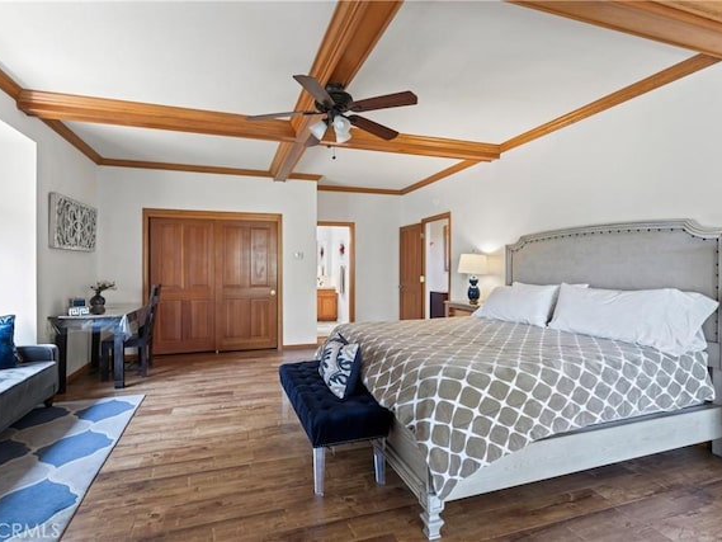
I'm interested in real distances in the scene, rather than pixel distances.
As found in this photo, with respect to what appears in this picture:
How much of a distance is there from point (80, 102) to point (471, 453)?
392 cm

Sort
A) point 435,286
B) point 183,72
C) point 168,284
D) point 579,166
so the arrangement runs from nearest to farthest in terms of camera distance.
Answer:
point 183,72 → point 579,166 → point 168,284 → point 435,286

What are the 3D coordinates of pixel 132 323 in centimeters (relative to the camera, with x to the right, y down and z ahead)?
(-250, 57, 402)

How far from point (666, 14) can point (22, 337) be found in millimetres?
5189

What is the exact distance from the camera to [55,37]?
7.48 feet

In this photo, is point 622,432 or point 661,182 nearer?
point 622,432

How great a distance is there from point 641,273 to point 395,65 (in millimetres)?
2448

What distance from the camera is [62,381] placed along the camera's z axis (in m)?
3.48

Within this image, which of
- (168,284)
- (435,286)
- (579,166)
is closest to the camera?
(579,166)

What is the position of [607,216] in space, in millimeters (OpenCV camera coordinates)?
(2132, -473, 3351)

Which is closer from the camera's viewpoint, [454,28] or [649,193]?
[454,28]

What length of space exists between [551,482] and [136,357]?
494 centimetres

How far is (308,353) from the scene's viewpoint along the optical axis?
5436 mm

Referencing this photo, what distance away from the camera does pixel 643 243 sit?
3.00 meters

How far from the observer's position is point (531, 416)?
193 centimetres

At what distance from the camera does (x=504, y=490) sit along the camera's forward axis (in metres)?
2.16

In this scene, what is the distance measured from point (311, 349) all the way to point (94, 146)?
3822 millimetres

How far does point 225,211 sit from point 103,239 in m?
1.60

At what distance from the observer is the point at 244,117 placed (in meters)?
3.55

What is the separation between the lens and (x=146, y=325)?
4.20 meters

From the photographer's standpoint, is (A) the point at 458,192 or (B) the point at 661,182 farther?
(A) the point at 458,192

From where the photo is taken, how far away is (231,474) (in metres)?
2.25

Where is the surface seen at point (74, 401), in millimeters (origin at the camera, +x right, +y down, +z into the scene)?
(-2604, 1186, 3318)
